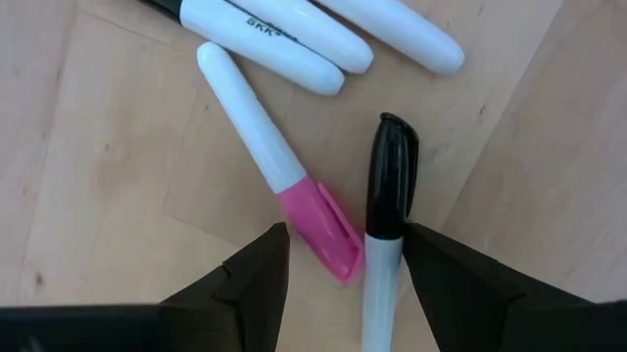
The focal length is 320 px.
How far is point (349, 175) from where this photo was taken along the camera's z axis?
4.05 inches

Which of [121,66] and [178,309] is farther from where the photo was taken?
[121,66]

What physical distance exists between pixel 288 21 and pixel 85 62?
0.069 metres

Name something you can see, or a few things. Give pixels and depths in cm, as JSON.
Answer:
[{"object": "black cap", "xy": [389, 186], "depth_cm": 9.5}, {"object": "pink cap", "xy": [321, 227], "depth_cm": 10.1}]

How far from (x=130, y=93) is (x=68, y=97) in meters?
0.023

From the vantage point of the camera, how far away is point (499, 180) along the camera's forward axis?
9.9 centimetres

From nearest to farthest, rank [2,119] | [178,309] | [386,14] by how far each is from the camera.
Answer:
[178,309], [386,14], [2,119]

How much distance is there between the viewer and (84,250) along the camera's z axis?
0.381 feet

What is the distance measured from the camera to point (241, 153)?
104 mm

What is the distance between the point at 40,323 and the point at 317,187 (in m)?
0.075

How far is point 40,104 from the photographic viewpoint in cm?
10.6

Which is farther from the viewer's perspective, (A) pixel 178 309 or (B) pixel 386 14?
(B) pixel 386 14

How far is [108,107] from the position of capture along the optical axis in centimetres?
10.4

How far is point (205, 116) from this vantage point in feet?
0.336

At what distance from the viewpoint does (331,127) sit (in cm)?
10.0

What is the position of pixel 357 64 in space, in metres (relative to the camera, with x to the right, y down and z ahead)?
(0.012, -0.033, 0.091)

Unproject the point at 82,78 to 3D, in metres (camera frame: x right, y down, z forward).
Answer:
(-0.077, -0.033, 0.103)

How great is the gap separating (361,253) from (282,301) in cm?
3.0
